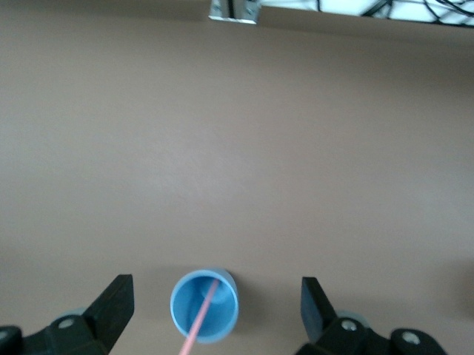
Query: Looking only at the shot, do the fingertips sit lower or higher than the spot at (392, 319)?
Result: Higher.
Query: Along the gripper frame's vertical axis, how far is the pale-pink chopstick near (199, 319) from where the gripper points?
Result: Down by 0.119 m.
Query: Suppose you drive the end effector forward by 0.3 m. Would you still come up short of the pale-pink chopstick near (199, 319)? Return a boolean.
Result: False
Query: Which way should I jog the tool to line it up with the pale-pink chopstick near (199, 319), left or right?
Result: Left.
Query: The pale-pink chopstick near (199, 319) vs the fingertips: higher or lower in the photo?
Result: Lower.
